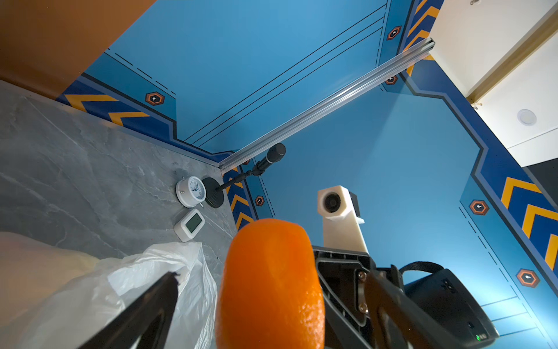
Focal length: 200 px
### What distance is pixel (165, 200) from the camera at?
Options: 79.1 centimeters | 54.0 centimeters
54.0 centimeters

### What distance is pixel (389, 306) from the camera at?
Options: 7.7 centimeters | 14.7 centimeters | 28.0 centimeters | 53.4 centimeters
7.7 centimeters

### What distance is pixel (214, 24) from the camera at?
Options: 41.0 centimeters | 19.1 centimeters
41.0 centimeters

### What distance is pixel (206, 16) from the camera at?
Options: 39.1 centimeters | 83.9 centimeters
39.1 centimeters

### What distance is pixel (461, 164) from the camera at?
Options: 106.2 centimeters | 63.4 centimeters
63.4 centimeters

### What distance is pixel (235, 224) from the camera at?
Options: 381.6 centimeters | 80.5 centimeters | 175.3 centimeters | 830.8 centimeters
80.5 centimeters

